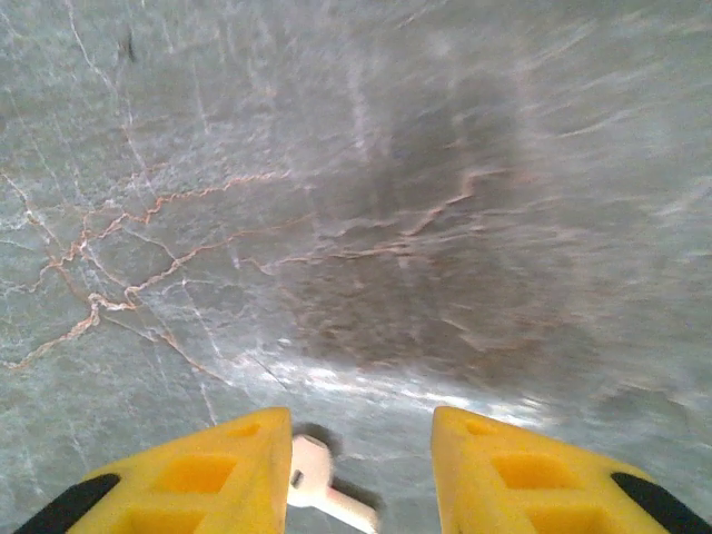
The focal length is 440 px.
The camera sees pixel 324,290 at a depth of 108 mm.
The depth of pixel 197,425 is 125 mm.
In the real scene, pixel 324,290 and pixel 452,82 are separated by 56 mm, point to point.
